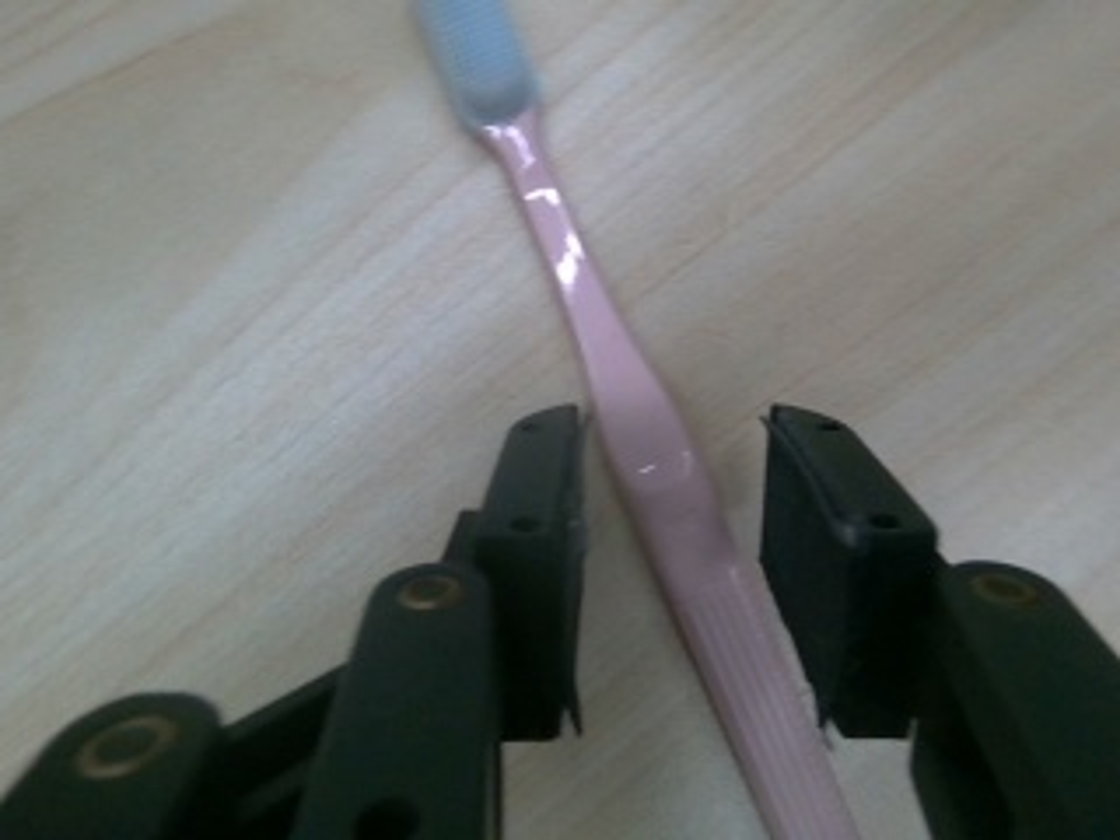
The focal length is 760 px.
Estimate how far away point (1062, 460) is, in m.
0.125
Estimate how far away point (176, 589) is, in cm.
11.0
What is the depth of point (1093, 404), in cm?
12.6
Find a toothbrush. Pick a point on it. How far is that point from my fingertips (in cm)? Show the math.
Where the fingertips would meet: pixel (666, 470), depth ~ 11.4 cm
Toothbrush: pixel (719, 600), depth ~ 11.7 cm
Ahead = object depth - fingertip depth = 11.7 - 11.4 = 0.3 cm
Right of the fingertips ~ 0.8 cm
Down from the fingertips ~ 2.0 cm
Distance = sqrt(ahead**2 + right**2 + down**2) = sqrt(0.3**2 + 0.8**2 + 2.0**2) = 2.2 cm
